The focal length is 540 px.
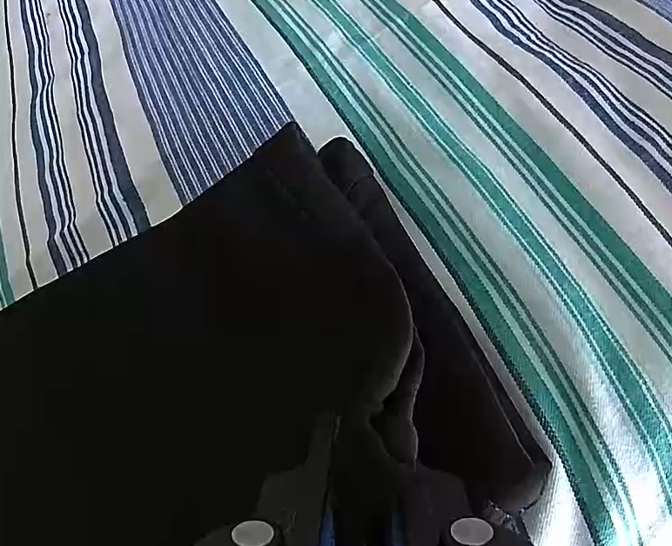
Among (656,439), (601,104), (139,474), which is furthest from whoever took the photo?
(601,104)

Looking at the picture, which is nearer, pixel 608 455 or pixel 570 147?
pixel 608 455

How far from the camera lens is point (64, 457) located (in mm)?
148

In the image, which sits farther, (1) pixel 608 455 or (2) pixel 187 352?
(2) pixel 187 352

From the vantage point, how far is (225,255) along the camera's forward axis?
16.4 centimetres

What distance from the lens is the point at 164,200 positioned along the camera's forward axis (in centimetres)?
20.4

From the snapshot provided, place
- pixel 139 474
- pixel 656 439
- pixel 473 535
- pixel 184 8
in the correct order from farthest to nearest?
pixel 184 8 → pixel 139 474 → pixel 656 439 → pixel 473 535

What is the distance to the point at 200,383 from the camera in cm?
14.7

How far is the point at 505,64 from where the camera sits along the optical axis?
0.185m

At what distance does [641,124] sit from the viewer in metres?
0.159

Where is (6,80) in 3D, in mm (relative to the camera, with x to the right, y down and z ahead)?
(-203, -119, 270)

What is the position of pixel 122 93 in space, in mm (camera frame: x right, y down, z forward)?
(-103, -86, 234)

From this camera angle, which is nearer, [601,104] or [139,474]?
[139,474]

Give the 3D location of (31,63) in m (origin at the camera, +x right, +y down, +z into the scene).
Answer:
(-0.184, -0.127, 0.269)

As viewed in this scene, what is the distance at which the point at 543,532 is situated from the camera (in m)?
0.118

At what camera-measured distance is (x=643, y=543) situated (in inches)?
4.43

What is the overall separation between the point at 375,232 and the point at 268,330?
4.5cm

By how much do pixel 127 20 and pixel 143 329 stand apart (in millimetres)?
193

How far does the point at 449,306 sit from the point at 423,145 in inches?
2.44

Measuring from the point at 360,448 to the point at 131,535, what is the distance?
75 mm

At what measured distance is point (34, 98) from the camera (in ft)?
0.832

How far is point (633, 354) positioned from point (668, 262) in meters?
0.031

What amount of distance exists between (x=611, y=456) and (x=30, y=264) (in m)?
0.230
